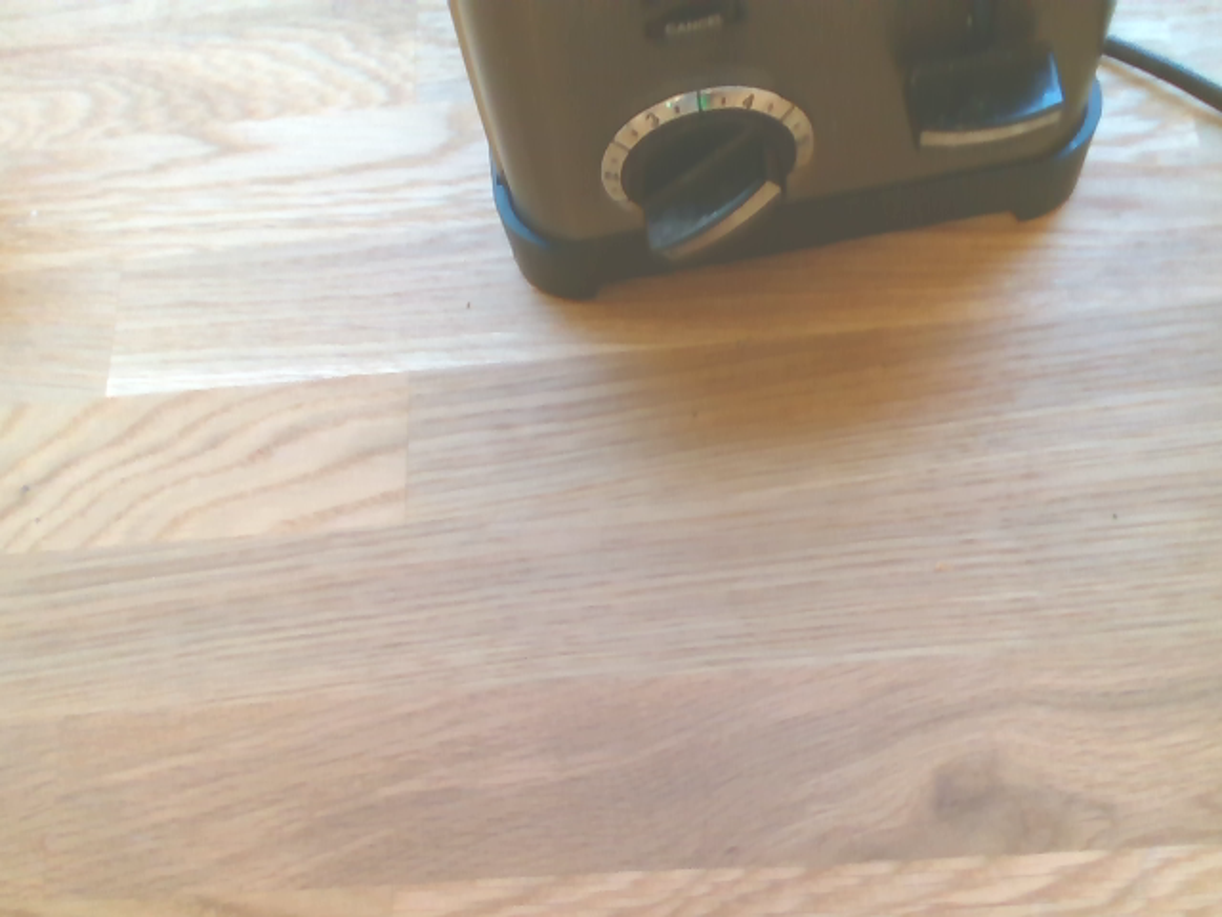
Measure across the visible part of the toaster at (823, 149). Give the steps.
Real size: about 16.7 cm
Edge pixels: (491, 149), (1087, 149)
Size in pixels = 1087 - 491 = 596 px
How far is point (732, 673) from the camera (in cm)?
31.4
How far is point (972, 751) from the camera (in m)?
0.300
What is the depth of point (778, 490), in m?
0.331
